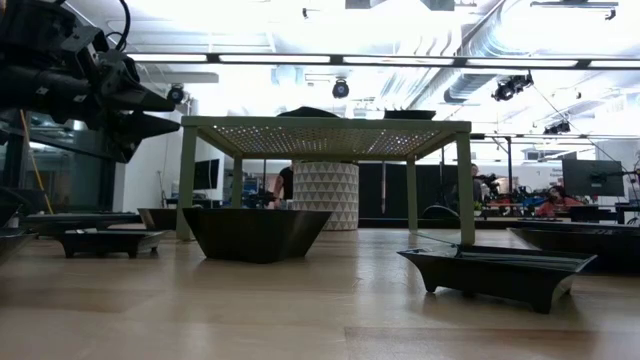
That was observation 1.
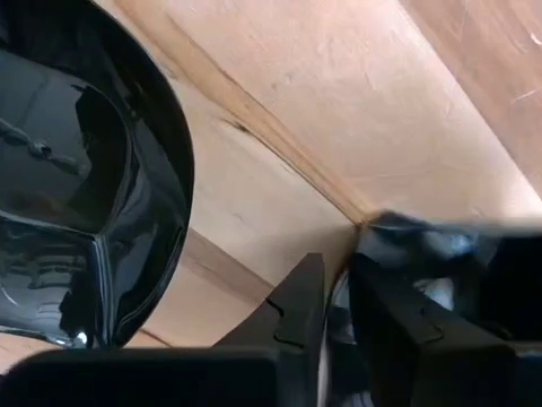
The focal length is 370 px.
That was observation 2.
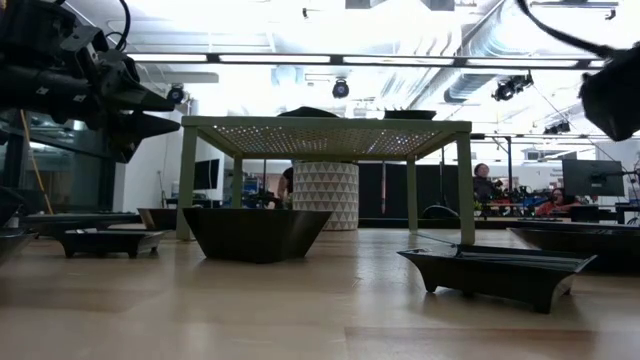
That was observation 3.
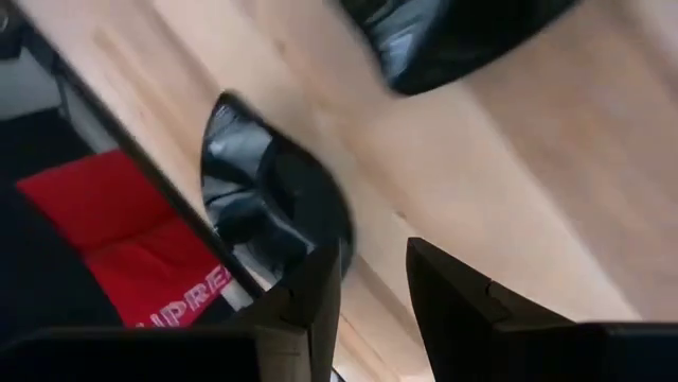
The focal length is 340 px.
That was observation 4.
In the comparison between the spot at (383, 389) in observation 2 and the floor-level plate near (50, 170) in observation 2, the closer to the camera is the spot at (383, 389) in observation 2.
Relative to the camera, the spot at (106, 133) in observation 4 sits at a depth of 9.3 inches.
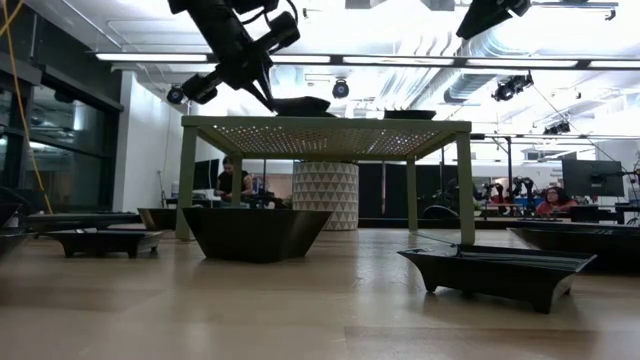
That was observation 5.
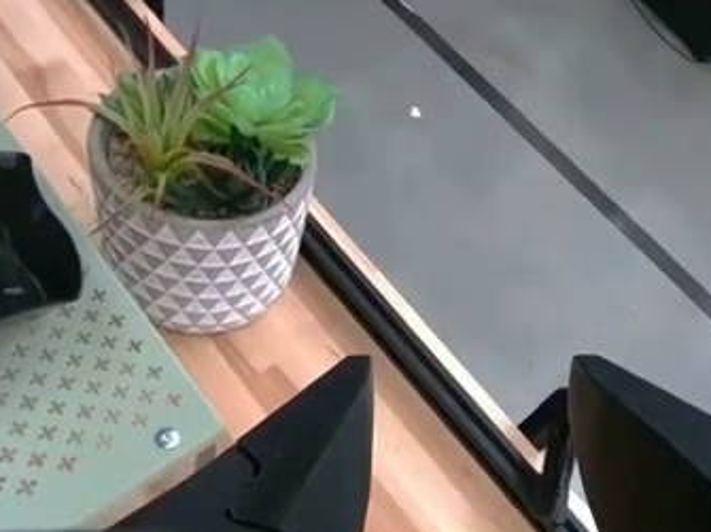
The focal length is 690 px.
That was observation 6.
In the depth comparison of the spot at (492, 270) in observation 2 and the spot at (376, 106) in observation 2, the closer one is the spot at (376, 106) in observation 2.
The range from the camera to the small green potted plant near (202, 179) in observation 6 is 14.8 inches.
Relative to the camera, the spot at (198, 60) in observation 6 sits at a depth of 15.8 inches.
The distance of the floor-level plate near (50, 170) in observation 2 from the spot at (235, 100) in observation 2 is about 2.2 inches.
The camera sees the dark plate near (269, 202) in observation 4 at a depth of 6.2 inches.
